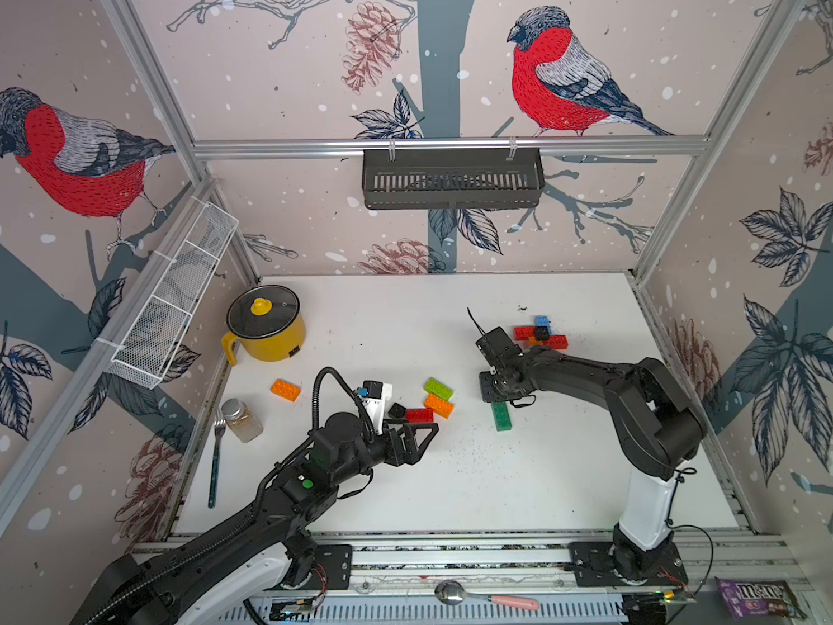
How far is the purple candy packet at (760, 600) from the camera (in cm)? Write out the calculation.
Physical span ≈ 12.6 cm
Opposite edges: (723, 598), (798, 601)
Span in the image = sqrt((798 - 723)^2 + (601 - 598)^2) = 75 px
Focal length ≈ 410 px
Distance from the camera = focal length * physical span / span in the image = 410 * 12.6 / 75 = 68.9 cm
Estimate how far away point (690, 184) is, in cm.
100.1
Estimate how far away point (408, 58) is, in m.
0.835
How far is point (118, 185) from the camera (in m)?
0.761
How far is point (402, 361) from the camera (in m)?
1.044
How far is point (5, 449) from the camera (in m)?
0.550
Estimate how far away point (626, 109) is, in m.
0.906
